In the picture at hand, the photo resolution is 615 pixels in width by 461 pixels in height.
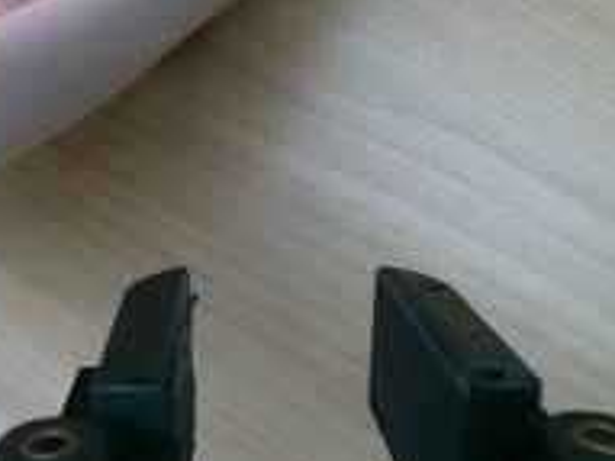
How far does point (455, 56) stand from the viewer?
19.3cm

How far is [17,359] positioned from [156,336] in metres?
0.099

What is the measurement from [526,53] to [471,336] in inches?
5.14

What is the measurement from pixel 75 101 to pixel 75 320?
0.286 ft

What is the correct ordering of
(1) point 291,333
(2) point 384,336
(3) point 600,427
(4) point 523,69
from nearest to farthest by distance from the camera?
(3) point 600,427 → (2) point 384,336 → (1) point 291,333 → (4) point 523,69

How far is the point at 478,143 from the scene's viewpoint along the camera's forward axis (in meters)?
0.188

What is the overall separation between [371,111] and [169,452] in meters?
0.131

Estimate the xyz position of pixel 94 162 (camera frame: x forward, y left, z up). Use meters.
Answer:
(0.178, 0.055, 0.018)

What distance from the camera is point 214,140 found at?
18.2cm

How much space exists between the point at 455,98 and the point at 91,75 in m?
0.118

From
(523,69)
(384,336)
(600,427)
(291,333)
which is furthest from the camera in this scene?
(523,69)

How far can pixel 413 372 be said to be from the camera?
9.0 centimetres

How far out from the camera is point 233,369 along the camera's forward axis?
6.65 inches

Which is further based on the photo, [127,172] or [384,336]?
[127,172]

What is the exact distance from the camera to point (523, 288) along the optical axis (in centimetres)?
18.0

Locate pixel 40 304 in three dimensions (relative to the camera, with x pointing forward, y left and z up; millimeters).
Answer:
(168, 67, -18)

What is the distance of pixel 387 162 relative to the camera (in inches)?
7.28

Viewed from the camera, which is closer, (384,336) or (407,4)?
(384,336)

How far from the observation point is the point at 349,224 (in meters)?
0.180

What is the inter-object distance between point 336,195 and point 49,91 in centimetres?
10.0

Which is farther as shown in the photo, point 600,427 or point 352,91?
point 352,91

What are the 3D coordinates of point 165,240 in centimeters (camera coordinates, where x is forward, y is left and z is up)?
(17.5, 3.6, -0.2)

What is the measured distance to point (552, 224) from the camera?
0.185 metres
